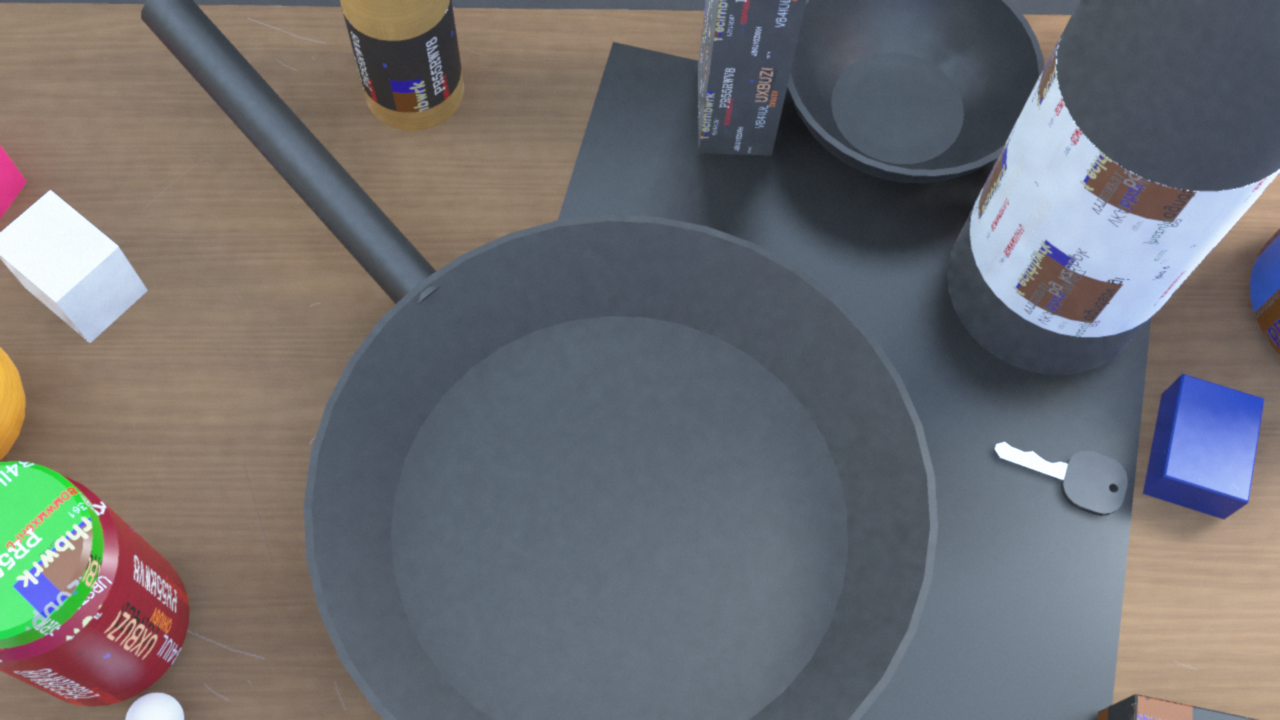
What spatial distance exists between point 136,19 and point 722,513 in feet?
1.21

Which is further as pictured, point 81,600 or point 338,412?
point 338,412

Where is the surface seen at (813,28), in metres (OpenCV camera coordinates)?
(0.081, -0.154, 0.629)

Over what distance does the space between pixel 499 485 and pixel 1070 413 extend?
0.25 m

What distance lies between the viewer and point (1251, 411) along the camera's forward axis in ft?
1.83

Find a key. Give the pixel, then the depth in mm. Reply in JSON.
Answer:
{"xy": [1077, 477], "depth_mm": 566}

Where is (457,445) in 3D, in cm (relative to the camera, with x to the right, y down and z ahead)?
(-7.6, 3.6, 56.2)

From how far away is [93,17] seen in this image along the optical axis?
648 millimetres

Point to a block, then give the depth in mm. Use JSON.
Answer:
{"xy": [70, 266], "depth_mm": 550}

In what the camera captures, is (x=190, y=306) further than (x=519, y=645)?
Yes

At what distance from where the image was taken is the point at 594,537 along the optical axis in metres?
0.55

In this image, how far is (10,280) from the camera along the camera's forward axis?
1.937 feet

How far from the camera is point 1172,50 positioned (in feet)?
1.31

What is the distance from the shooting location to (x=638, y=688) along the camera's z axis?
0.53 m

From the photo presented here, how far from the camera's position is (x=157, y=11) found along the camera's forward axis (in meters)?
0.56

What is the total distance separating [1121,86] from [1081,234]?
0.08m

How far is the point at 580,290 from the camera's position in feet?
1.90

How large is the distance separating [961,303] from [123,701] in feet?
1.25

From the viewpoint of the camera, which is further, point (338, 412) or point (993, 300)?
point (993, 300)
